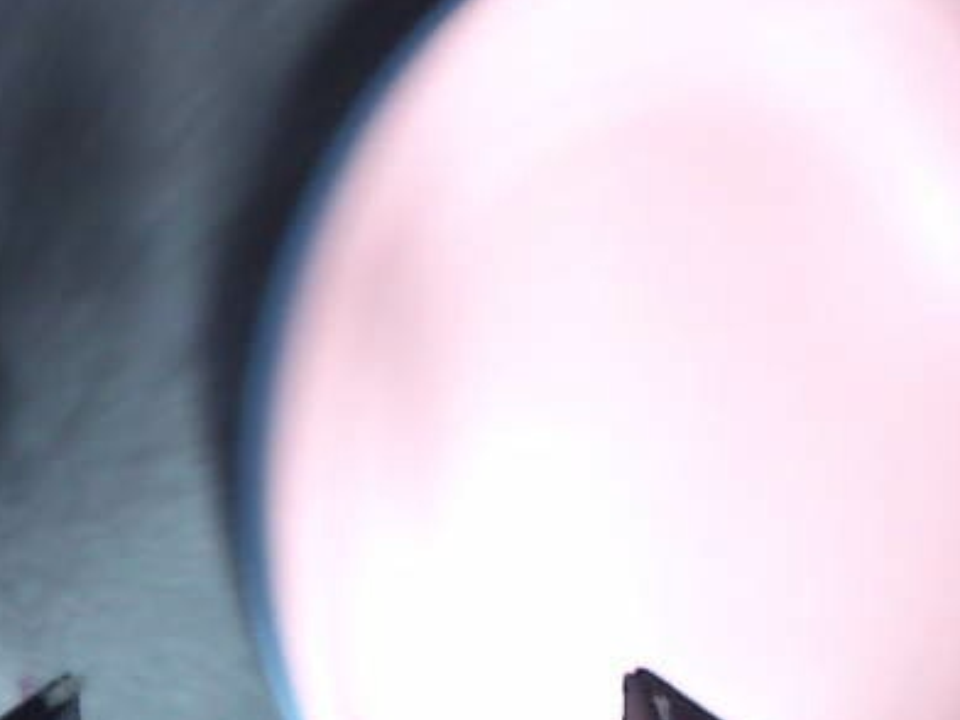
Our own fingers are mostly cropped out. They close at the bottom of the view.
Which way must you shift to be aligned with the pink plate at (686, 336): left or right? Right
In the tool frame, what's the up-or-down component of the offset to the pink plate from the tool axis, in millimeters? Up: 14 mm
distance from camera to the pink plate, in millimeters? 219 mm
